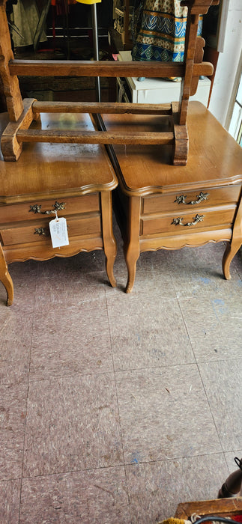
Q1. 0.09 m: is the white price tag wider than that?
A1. nope

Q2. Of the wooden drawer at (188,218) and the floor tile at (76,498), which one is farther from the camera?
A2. the wooden drawer

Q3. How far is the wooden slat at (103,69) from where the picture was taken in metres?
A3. 1.95 m

